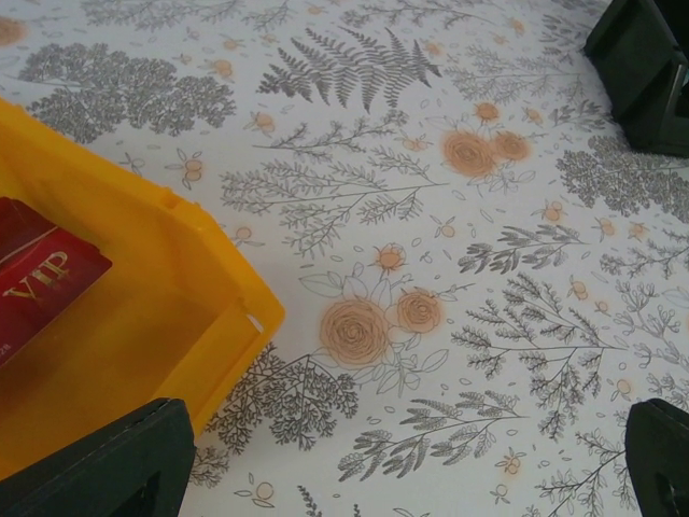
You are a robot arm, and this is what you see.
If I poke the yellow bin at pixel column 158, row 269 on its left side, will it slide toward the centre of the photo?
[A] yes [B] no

A

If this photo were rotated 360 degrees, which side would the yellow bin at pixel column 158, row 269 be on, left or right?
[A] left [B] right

A

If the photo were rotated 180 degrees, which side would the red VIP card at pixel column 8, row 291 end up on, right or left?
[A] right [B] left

A

